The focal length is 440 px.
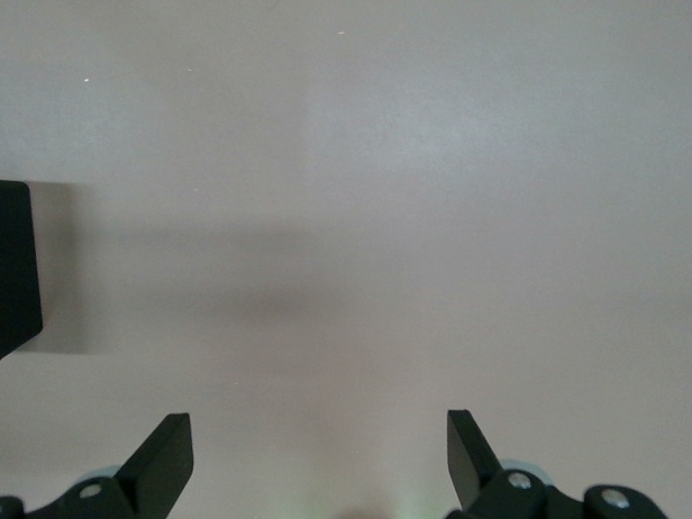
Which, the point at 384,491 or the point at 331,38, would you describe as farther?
the point at 384,491

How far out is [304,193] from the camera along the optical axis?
59.7 centimetres

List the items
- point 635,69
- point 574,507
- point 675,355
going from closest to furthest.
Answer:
point 574,507
point 635,69
point 675,355

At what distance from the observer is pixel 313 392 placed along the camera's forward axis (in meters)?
0.655

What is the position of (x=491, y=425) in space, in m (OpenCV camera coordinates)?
(0.223, 0.254, 0.660)

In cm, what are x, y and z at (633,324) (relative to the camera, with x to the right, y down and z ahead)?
(41.7, 9.4, 62.4)

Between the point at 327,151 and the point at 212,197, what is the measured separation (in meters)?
0.170

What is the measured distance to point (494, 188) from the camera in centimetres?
59.0

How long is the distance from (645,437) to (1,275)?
936 millimetres

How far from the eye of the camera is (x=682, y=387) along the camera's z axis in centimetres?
64.1

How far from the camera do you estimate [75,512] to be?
9.6 cm

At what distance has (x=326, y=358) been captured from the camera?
64.4 centimetres

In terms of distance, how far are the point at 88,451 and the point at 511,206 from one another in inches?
29.33

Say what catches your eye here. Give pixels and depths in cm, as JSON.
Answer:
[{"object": "box", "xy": [9, 272], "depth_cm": 55.8}]

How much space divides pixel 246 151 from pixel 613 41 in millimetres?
497

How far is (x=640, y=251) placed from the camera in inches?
23.73

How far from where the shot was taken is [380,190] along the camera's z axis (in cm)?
59.4

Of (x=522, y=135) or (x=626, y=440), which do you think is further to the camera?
(x=626, y=440)
